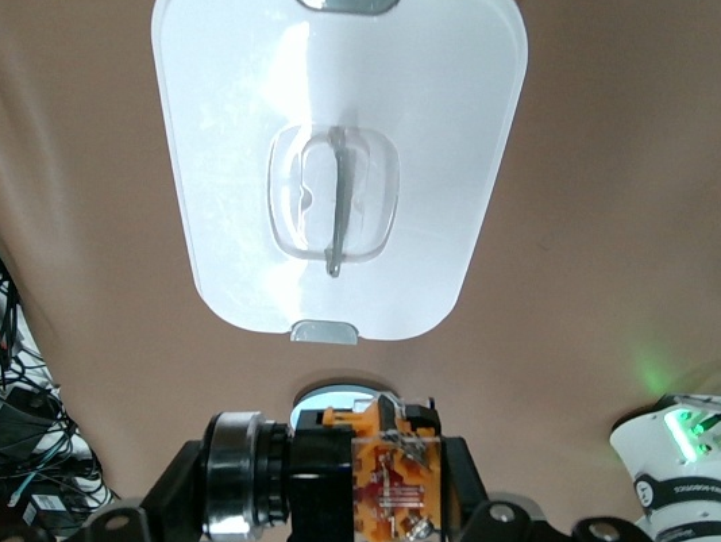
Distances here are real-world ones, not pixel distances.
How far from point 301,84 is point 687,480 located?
2.719 feet

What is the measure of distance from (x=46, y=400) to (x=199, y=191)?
72.5 centimetres

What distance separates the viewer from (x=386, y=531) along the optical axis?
5.40 inches

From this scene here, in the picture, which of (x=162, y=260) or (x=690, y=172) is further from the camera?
(x=162, y=260)

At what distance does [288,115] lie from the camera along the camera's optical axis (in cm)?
35.4

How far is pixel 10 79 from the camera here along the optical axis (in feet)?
1.622

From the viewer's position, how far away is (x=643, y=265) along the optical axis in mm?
658

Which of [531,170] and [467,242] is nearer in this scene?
[467,242]

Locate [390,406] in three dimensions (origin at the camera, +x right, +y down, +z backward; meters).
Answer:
(0.009, 0.040, -0.155)

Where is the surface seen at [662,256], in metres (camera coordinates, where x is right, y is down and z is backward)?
(0.375, -0.019, -0.647)

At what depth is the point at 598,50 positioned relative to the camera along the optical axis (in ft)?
1.556

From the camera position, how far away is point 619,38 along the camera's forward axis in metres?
0.467

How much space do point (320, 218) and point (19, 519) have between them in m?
1.107

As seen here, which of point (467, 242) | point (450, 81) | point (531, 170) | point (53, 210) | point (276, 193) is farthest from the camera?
point (53, 210)

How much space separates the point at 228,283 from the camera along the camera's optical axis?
18.29 inches

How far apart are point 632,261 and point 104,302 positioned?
69.7 centimetres

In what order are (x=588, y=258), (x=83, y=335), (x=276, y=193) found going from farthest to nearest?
(x=83, y=335) > (x=588, y=258) > (x=276, y=193)

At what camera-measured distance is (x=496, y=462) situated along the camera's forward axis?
1026 mm

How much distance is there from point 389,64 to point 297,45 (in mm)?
58

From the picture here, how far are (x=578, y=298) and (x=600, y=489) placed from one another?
63.3 cm

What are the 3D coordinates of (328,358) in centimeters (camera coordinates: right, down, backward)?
(-4.8, 13.3, -79.7)

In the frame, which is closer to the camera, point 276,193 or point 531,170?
point 276,193

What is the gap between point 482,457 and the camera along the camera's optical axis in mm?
1009
